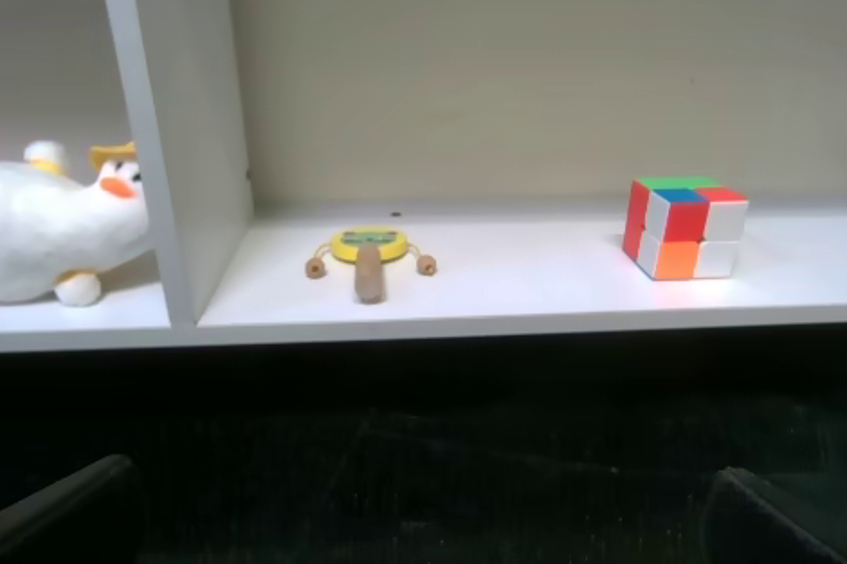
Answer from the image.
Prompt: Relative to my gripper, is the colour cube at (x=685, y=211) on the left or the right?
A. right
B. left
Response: A. right

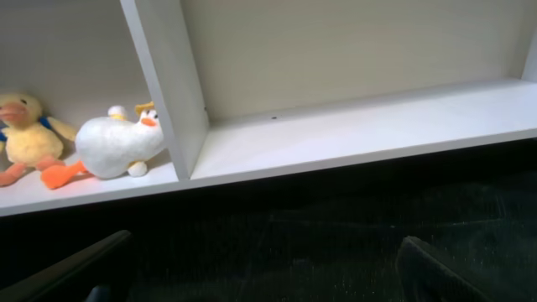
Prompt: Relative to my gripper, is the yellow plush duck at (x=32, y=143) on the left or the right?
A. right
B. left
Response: B. left

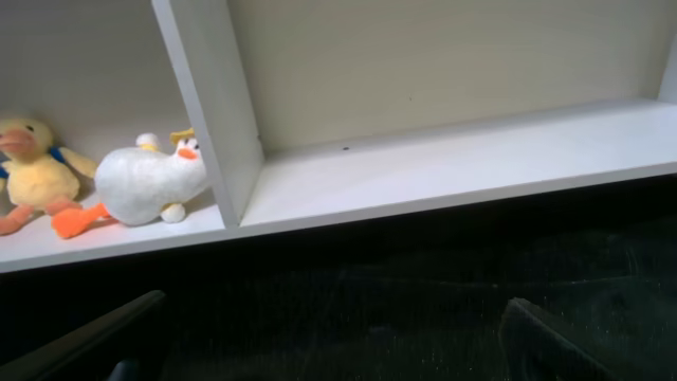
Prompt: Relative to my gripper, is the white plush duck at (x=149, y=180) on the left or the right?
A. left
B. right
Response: A. left

